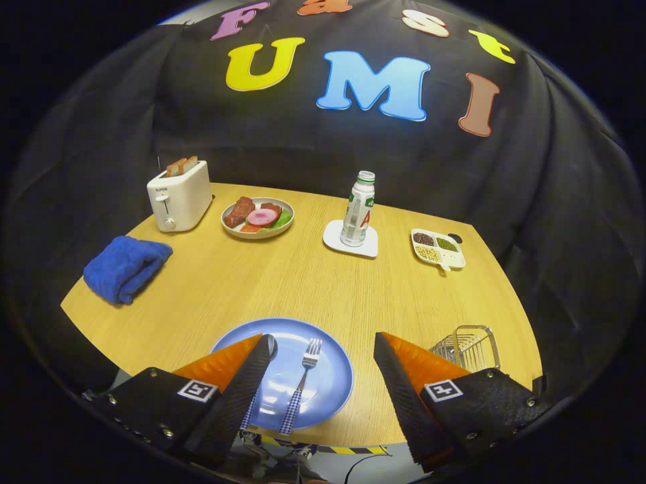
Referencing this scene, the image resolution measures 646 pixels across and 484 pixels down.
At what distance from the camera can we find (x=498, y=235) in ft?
2.324

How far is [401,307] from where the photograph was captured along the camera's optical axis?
1.236 feet

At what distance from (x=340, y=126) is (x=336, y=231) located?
1.322 feet

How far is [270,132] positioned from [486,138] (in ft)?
2.461

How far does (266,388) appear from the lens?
0.221 m

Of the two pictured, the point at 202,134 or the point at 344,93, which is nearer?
the point at 344,93

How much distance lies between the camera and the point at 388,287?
423mm

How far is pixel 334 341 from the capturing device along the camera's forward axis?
286mm

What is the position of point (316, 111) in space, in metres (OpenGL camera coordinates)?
(-0.022, 0.488, -0.601)

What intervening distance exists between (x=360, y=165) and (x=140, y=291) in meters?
0.746

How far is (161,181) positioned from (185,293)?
314 millimetres

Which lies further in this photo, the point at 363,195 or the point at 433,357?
the point at 363,195

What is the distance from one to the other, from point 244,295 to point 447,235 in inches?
24.19

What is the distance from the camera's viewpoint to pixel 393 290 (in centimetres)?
41.7

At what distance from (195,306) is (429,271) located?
50.8 cm

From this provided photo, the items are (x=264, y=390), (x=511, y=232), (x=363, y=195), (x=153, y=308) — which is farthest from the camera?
(x=511, y=232)

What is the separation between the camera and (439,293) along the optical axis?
0.417 m

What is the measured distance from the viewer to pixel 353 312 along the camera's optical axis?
36.1cm

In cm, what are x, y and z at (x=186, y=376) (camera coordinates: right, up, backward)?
(-6.7, -7.3, -7.1)

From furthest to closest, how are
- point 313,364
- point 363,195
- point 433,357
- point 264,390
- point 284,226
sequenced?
point 284,226 > point 363,195 > point 313,364 > point 264,390 > point 433,357

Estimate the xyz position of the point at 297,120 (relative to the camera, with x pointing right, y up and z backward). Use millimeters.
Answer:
(-85, 467, -630)

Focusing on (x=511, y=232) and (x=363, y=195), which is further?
(x=511, y=232)

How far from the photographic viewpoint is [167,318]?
0.292 metres
